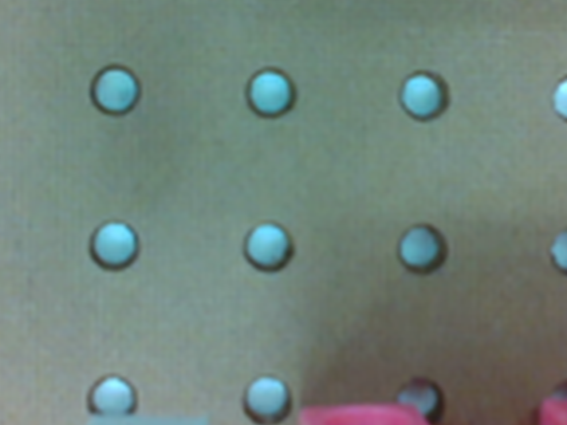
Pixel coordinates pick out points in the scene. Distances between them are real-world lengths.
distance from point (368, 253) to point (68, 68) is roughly six centimetres
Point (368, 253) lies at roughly nineteen centimetres from the camera.
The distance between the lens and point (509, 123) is nineteen centimetres.
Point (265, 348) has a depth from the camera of nineteen centimetres.
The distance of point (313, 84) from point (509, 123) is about three centimetres.
